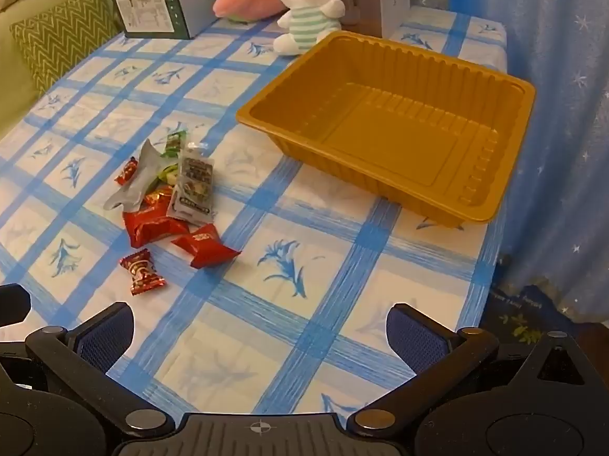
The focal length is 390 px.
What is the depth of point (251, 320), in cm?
33.5
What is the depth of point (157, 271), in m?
0.39
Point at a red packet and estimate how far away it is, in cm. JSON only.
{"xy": [204, 244], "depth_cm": 35.9}
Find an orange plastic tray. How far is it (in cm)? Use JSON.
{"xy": [427, 130], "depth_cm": 42.3}
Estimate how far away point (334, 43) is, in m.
0.47
